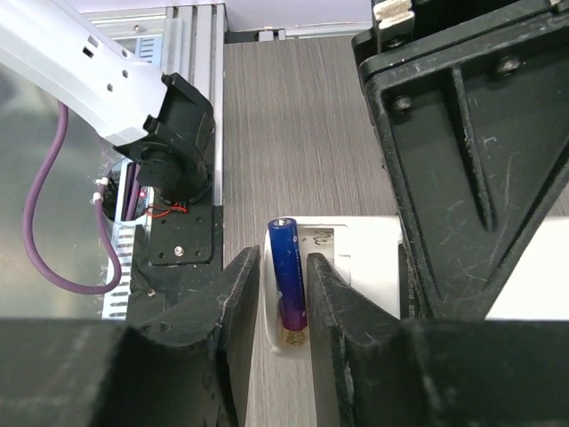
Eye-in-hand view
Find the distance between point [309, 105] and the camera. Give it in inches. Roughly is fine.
About 20 inches
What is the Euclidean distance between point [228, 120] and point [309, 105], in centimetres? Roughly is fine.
About 11 centimetres
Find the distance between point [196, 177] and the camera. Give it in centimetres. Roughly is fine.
About 41 centimetres
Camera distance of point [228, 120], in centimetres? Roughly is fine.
About 51 centimetres
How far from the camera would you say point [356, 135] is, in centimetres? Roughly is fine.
About 49 centimetres
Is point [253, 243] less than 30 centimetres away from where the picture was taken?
No
